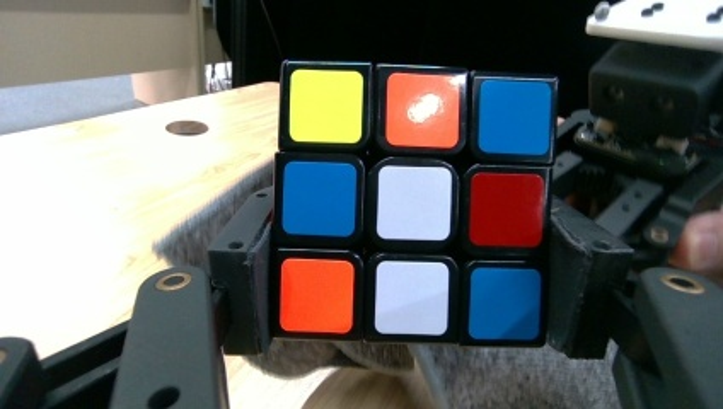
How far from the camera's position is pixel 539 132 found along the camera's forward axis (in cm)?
8.3

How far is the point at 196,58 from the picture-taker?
5.867 feet

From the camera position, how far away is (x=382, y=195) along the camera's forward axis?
0.276 feet

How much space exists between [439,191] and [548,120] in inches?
1.15

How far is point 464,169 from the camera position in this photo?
85 millimetres

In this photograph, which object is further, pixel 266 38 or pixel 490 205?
pixel 266 38

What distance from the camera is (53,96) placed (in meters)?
1.524

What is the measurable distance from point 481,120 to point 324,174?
0.037m

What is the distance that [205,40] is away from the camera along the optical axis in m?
1.766

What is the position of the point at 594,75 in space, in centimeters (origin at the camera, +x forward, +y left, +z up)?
(16.8, -10.7, 5.9)

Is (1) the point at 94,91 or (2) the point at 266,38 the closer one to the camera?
(2) the point at 266,38

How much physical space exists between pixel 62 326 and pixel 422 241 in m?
0.232

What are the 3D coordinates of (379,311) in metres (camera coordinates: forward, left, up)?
(0.086, -0.004, -0.025)

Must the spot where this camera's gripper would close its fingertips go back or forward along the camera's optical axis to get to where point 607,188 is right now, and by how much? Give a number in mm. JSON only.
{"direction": "forward", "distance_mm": 66}

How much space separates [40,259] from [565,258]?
12.24 inches

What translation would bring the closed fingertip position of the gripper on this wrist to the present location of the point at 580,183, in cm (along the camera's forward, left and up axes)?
(7.3, -10.0, 1.3)

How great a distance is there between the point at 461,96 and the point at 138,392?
3.06 inches

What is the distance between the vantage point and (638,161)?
160 mm

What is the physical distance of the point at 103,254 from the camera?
26.0cm

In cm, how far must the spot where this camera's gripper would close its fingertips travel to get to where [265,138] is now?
38.1

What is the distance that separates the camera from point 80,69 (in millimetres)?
1391

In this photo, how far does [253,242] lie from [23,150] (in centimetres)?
41.0

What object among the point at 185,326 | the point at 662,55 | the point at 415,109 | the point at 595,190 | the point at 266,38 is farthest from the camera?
the point at 266,38

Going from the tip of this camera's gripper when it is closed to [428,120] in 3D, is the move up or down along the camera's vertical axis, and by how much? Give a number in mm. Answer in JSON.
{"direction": "up", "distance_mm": 21}

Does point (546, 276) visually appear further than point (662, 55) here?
No

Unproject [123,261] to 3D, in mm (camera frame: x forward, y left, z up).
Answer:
(257, 166, -40)

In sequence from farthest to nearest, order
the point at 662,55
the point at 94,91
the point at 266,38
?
the point at 94,91, the point at 266,38, the point at 662,55
